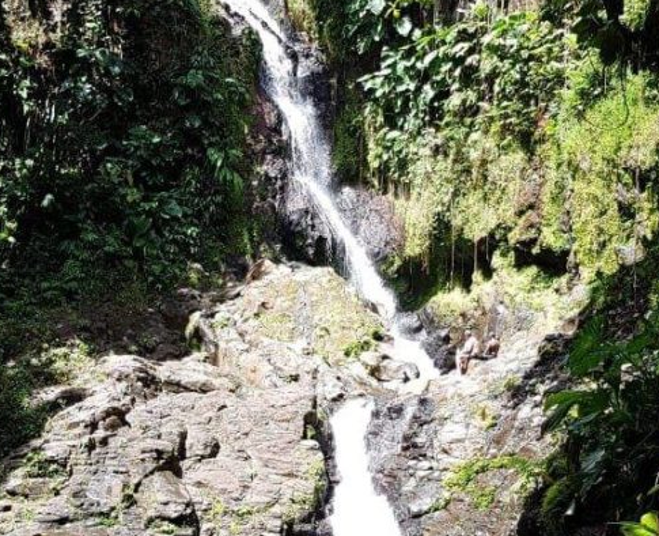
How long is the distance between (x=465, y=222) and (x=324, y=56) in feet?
23.9

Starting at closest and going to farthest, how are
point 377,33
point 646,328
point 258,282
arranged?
1. point 646,328
2. point 258,282
3. point 377,33

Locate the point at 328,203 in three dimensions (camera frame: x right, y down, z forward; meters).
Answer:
(-0.05, -1.58, 22.71)

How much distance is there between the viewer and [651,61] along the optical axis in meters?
15.2

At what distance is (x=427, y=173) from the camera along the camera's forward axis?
21270 millimetres

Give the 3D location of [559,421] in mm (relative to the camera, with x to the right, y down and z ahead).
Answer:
(2049, 1369, 8125)

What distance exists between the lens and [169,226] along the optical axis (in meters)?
20.3

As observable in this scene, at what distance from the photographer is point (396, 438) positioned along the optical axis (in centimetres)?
1397

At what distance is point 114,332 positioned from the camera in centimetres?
1753

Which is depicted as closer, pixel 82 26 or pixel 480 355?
pixel 480 355

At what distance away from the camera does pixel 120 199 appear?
20228mm

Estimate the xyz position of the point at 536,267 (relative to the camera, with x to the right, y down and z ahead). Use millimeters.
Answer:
(4230, 4, 18925)

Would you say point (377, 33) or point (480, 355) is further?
point (377, 33)

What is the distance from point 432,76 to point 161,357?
941 centimetres

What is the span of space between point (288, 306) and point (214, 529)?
6.53 metres

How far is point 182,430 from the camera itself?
44.0 ft

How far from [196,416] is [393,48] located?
508 inches

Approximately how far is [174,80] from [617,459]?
660 inches

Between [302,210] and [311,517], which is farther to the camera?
[302,210]

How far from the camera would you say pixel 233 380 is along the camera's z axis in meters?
15.6

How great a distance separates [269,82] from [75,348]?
10.1 meters

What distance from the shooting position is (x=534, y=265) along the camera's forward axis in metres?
19.0

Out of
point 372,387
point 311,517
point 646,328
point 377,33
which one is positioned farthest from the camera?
point 377,33
